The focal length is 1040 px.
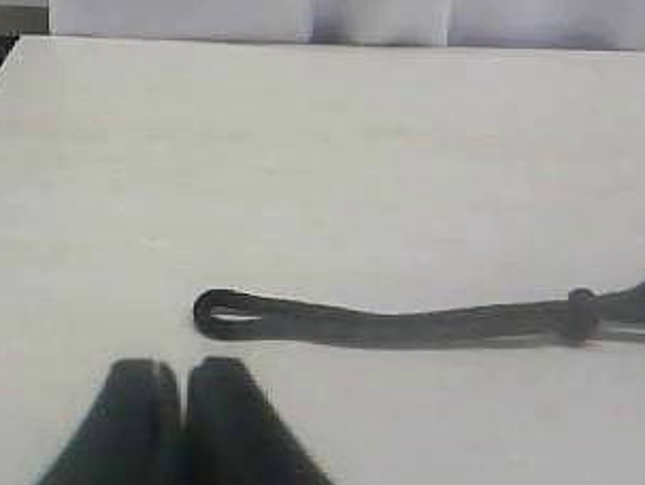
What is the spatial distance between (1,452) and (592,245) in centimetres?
28.4

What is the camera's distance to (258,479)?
3.47 inches

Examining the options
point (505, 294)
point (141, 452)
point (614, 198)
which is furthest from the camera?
point (614, 198)

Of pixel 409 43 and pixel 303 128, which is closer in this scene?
pixel 303 128

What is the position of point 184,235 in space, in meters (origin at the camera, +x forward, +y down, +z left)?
(0.497, -0.003, 0.066)

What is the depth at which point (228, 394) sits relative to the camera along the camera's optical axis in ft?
0.349

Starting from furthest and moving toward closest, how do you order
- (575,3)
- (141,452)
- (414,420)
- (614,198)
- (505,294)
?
(575,3) → (614,198) → (505,294) → (414,420) → (141,452)

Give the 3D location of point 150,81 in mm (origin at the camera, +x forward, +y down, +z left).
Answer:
(640, -100, 107)

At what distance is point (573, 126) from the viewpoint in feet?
1.997

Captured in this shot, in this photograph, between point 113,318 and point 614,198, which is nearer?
point 113,318

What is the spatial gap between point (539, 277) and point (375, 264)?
7.1 cm

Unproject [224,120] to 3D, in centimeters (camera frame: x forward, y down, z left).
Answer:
(59.9, -7.1, 5.6)

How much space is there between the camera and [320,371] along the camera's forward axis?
1.375ft

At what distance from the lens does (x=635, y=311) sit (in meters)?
0.461

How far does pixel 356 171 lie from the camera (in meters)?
0.555

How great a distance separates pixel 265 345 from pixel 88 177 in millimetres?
165

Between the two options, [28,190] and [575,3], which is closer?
[28,190]

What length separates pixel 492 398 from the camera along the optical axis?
412mm

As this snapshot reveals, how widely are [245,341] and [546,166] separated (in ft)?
0.704

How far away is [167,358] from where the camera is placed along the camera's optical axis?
1.380ft

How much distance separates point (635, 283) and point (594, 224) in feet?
0.158

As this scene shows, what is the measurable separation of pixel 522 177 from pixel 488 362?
0.156 meters

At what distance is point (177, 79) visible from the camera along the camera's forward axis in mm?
645
